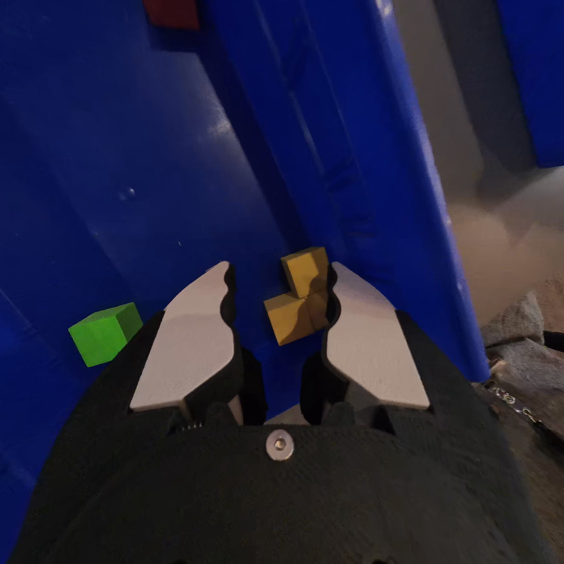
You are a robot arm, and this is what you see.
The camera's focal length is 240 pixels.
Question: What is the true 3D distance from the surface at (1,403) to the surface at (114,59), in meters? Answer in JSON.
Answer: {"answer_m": 0.188}

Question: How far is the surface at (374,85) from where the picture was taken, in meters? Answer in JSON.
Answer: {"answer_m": 0.069}

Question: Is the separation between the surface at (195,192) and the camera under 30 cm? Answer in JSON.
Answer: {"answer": true}

